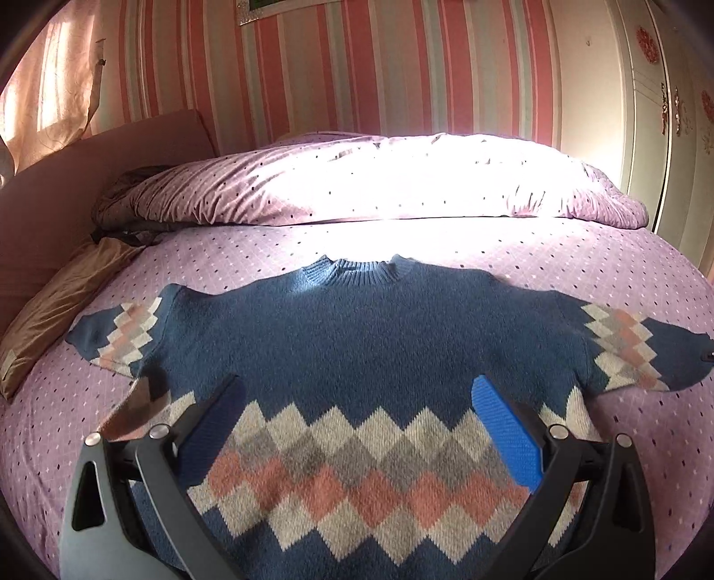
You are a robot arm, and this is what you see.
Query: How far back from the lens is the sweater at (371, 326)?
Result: approx. 33.3 centimetres
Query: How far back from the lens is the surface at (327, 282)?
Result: approx. 41.7 centimetres
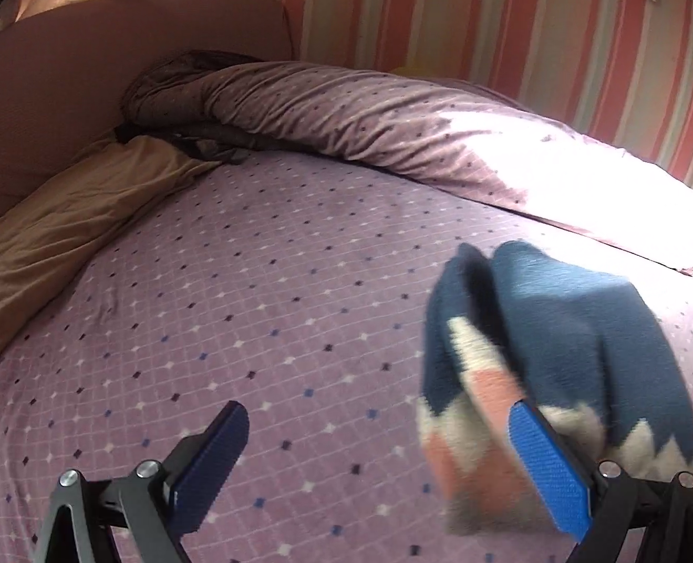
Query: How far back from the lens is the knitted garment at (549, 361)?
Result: approx. 16.5 centimetres
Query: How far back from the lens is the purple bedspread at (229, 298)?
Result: approx. 32.9 centimetres
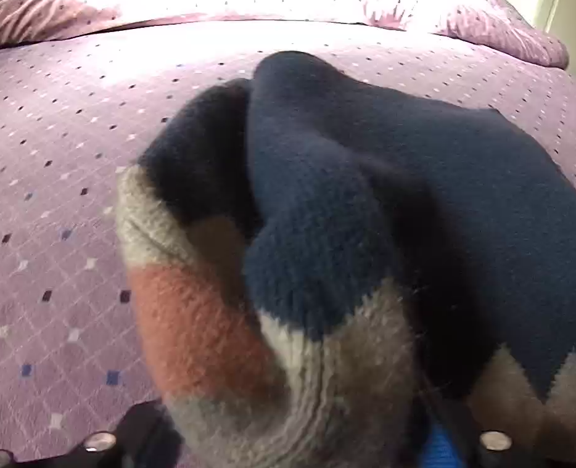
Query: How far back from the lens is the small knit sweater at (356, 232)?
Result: approx. 8.5 centimetres
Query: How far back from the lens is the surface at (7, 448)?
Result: approx. 11.9 centimetres
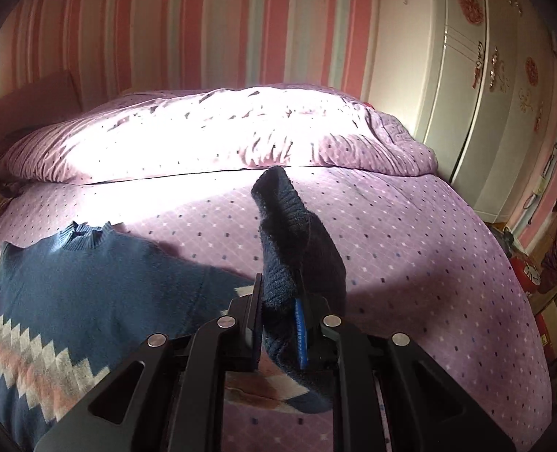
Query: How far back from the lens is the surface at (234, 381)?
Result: approx. 21.0 centimetres
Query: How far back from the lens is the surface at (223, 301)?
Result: approx. 29.5 centimetres
